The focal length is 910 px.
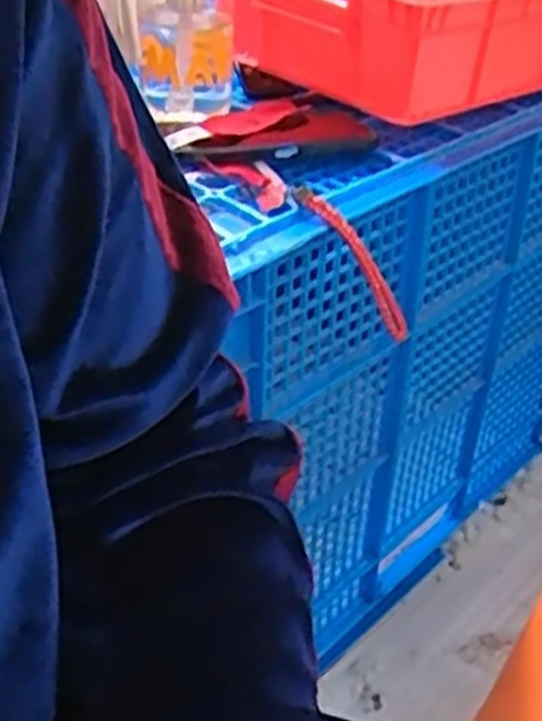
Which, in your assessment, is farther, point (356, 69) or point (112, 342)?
point (356, 69)

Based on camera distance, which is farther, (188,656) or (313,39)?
(313,39)

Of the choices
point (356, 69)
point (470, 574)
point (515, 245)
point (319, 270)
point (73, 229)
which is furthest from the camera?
point (470, 574)

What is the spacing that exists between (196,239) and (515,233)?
21.53 inches

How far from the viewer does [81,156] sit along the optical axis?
27.4 centimetres

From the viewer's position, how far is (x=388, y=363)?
30.41 inches

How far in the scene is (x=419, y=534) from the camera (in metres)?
1.064

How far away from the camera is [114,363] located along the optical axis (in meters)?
0.309

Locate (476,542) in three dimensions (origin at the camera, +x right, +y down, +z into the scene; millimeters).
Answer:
(244, 215, 1062)

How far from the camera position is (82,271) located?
0.926 feet

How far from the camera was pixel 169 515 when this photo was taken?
0.317 m

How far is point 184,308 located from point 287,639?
0.397 feet

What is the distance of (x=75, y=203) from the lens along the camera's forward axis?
0.275 m

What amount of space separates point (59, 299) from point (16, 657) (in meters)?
0.122

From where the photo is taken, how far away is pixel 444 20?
67.9cm

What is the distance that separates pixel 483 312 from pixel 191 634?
66.0cm

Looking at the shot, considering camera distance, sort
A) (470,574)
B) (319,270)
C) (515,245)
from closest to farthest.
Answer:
(319,270) < (515,245) < (470,574)

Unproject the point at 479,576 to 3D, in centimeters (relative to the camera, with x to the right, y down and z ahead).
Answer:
(24.2, 25.1, 103.9)

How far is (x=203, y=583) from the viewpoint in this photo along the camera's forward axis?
308mm

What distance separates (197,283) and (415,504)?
707 mm

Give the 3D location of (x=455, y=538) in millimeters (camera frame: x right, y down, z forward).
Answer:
(216, 208, 1051)

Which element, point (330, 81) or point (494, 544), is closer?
point (330, 81)

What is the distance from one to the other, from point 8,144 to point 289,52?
56.0cm
